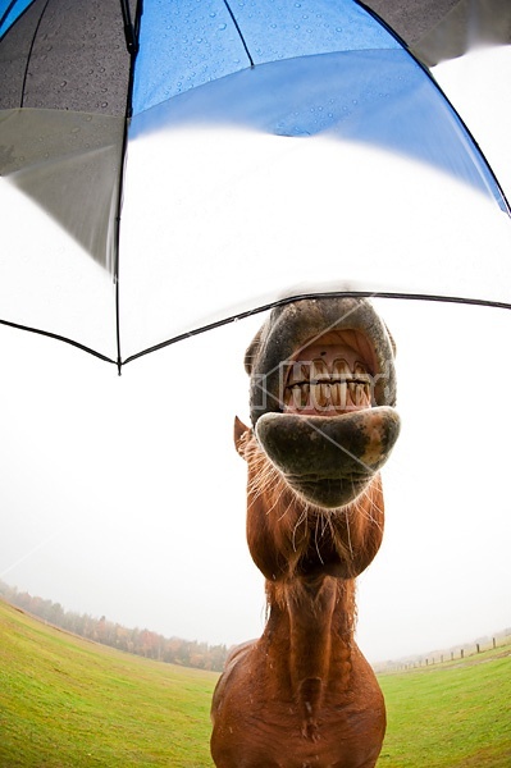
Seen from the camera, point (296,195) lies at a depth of 84.6 inches.
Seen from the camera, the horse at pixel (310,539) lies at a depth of 78.6 inches.
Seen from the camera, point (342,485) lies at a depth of 62.6 inches.
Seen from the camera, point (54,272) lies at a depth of 91.8 inches.
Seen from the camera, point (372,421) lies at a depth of 58.8 inches.
